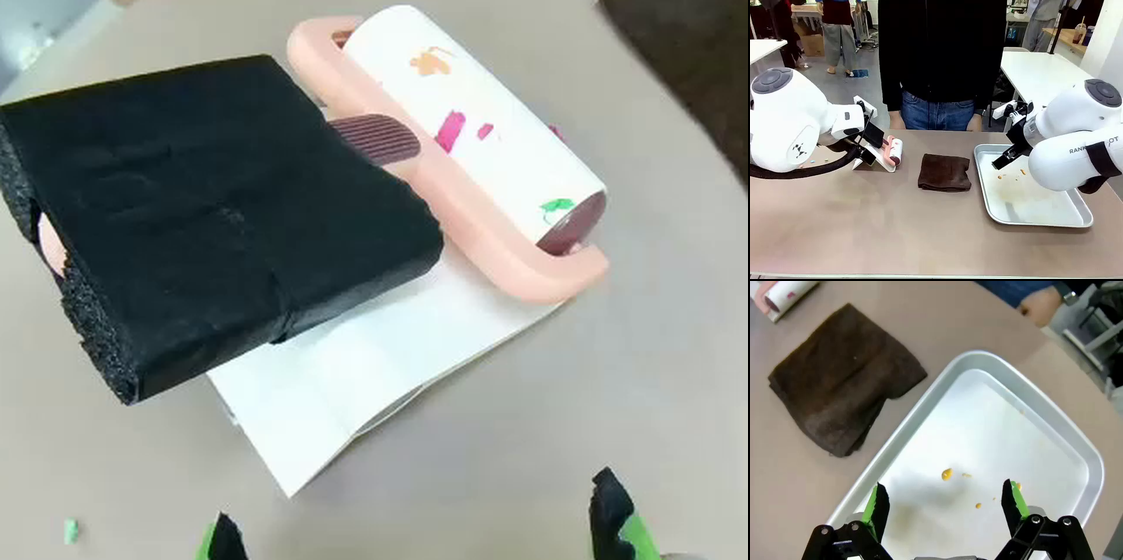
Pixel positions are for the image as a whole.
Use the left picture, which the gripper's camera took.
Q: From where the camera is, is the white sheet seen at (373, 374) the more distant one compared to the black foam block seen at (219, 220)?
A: yes
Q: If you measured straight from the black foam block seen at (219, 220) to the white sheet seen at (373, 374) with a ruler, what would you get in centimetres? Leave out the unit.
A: 5.5
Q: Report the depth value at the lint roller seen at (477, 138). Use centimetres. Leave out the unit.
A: 19.9
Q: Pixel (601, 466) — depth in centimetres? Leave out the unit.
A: 22.5
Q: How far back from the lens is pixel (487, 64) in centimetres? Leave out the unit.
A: 26.9
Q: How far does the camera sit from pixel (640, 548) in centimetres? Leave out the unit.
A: 9.6
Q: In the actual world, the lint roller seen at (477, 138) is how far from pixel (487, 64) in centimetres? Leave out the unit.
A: 8.9
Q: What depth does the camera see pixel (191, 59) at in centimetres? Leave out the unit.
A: 29.5
